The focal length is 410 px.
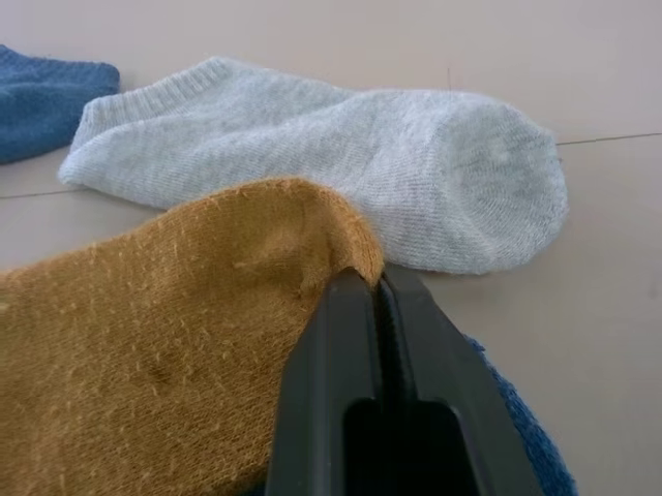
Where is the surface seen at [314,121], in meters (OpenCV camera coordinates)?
(-0.006, -0.047, 0.147)

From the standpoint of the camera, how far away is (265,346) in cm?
9.5

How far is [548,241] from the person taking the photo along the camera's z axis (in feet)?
0.368

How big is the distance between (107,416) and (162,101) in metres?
0.126

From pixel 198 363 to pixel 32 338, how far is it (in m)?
0.041

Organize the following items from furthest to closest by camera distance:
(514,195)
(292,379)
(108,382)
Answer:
(514,195)
(108,382)
(292,379)

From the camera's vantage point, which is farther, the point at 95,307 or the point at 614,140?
the point at 614,140

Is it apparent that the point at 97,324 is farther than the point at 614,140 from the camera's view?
No

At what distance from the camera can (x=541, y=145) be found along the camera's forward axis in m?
0.128

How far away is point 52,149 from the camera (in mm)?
165

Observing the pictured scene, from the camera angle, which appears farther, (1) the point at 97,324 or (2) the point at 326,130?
(2) the point at 326,130

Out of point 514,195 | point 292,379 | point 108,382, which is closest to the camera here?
point 292,379

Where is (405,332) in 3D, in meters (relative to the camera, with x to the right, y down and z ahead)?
(0.012, 0.014, 0.068)

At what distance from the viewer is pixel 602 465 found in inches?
3.35

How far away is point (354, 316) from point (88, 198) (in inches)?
4.85

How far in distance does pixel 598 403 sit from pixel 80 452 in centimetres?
11.2

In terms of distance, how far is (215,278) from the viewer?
0.105 metres

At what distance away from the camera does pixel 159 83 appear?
0.552 feet

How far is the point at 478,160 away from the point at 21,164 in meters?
0.173

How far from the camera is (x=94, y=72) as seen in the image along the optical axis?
0.184 metres

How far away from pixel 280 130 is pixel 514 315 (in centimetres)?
9.7

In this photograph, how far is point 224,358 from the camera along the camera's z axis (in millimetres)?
93

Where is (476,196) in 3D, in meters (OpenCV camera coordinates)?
(0.041, -0.015, 0.115)
